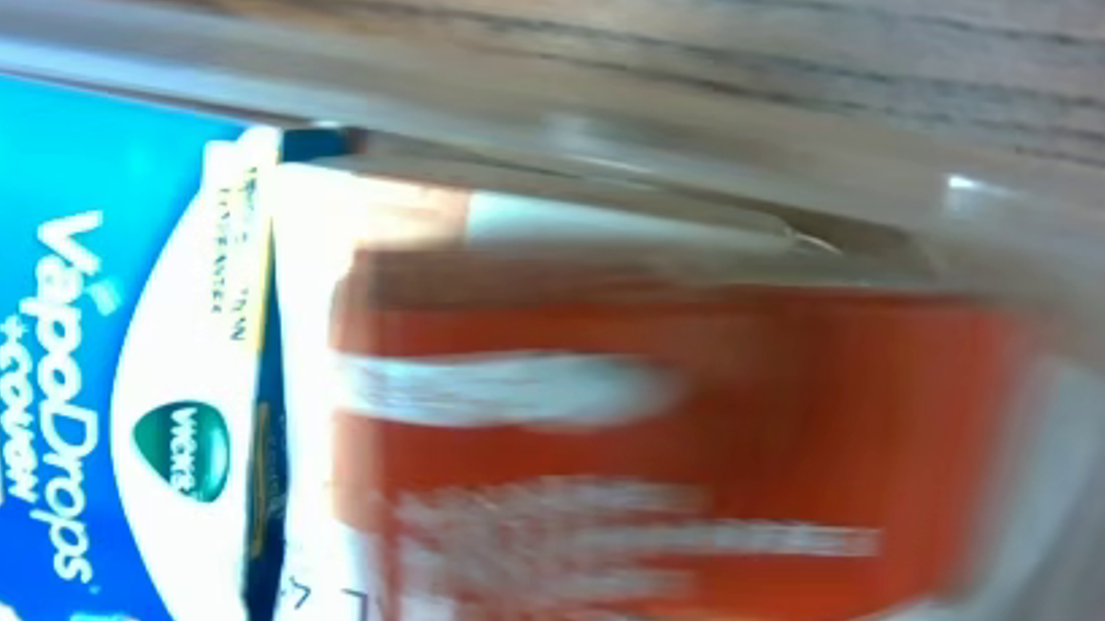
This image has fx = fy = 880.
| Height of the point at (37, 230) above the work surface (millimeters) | 38 |
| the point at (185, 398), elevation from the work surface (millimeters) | 37 |
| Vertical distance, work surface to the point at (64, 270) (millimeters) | 37 |
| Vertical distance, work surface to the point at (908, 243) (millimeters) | 0 |
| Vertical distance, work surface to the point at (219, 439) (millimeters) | 37 |
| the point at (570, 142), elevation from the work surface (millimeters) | 0 |
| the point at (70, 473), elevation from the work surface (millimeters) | 37 |
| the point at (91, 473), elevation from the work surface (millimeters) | 37 |
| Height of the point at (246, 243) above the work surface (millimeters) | 38 |
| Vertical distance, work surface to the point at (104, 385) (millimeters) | 37 |
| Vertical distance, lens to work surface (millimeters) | 168 |
